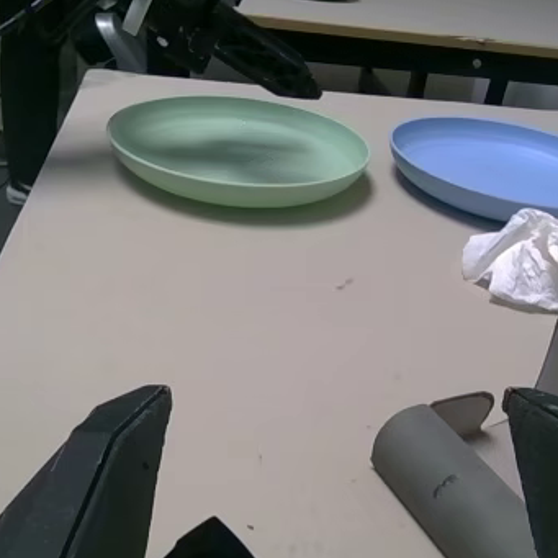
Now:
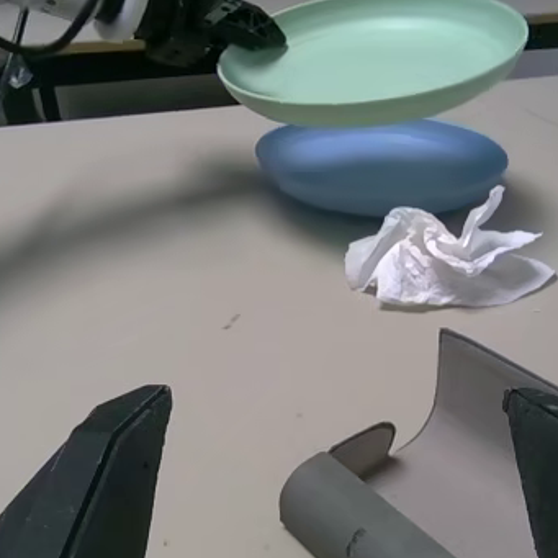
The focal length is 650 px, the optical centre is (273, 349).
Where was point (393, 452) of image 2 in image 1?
[487, 425]
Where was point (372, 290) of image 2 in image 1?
[484, 283]
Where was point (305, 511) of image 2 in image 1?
[397, 453]
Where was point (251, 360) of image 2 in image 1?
[360, 320]
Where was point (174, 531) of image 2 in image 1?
[271, 447]
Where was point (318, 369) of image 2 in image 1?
[422, 341]
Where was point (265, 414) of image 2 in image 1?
[367, 369]
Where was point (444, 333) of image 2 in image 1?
out of view
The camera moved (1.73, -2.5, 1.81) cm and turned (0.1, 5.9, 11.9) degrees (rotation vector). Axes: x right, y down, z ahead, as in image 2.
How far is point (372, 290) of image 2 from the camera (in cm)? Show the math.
In image 1: (484, 283)
Lens distortion: small
Without the rotation = (484, 283) rotated by (-0.1, -5.9, -11.9) degrees = (395, 252)
Shift in y = 252 - 290 = -38 px
Pixels from centre = 252 - 349 = -97 px
Depth = (focal length × move down - pixels from centre × move ahead) / shift = (650 × (-2.5) - (-97) × 1.81) / (-38) = (-1625 - (-175.57)) / (-38) = -1449.43 / (-38) = 38.1 cm
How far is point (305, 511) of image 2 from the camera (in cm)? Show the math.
In image 1: (397, 453)
Lens distortion: small
Without the rotation = (397, 453) rotated by (-0.1, -5.9, -11.9) degrees = (348, 432)
Shift in y = 432 - 511 = -79 px
Pixels from centre = 432 - 349 = 83 px
Depth = (focal length × move down - pixels from centre × move ahead) / shift = (650 × (-2.5) - 83 × 1.81) / (-79) = (-1625 - 150.23) / (-79) = -1775.23 / (-79) = 22.5 cm
